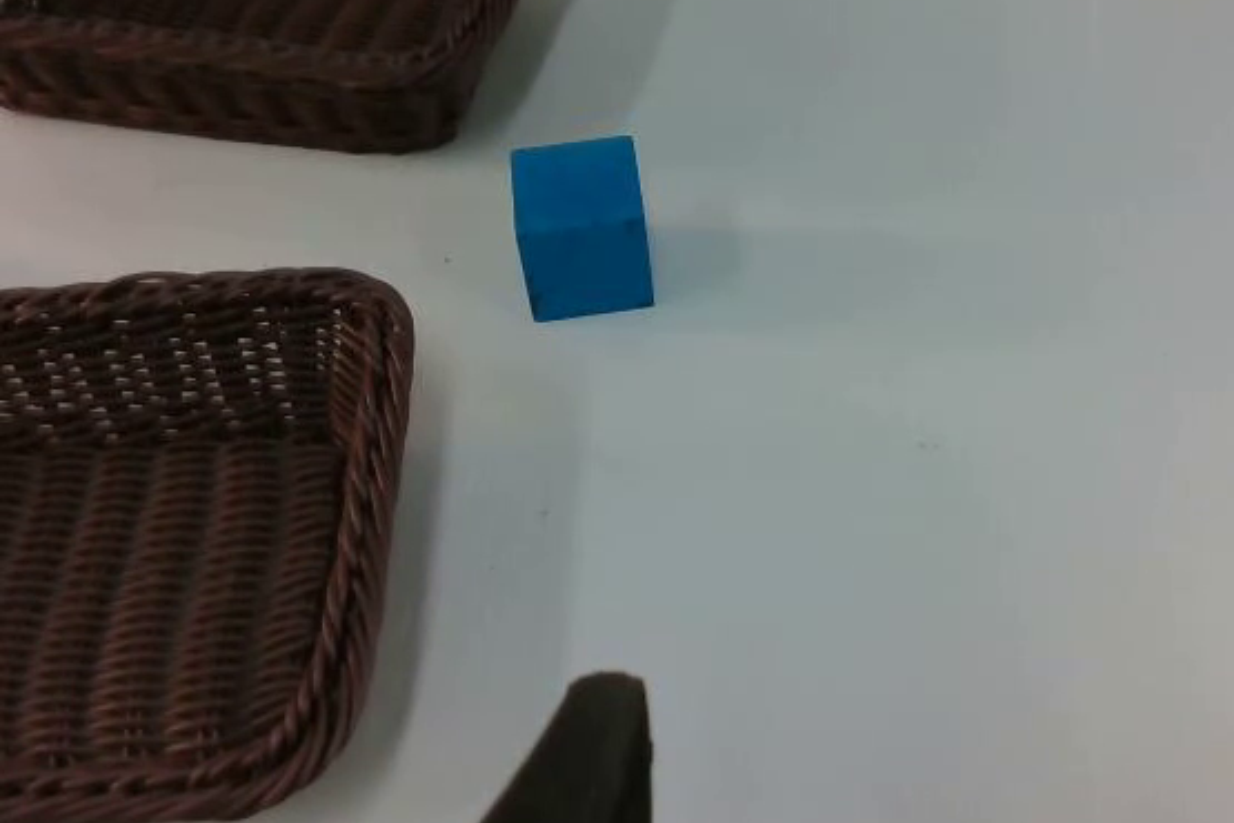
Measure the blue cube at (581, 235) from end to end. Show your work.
Physical size ≈ 6.6 cm
Opposite edges: (568, 144), (592, 312)
Apparent size = √((592 - 568)² + (312 - 144)²) = 170 px
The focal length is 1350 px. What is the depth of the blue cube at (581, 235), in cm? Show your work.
Distance from the camera = focal length × physical size / apparent size = 1350 × 6.6 / 170 = 52.4 cm
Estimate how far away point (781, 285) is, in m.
0.543
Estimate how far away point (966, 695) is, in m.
0.423
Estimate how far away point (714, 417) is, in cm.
50.0
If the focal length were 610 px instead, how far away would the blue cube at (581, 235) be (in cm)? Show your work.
Distance from the camera = focal length × physical size / apparent size = 610 × 6.6 / 170 = 23.7 cm
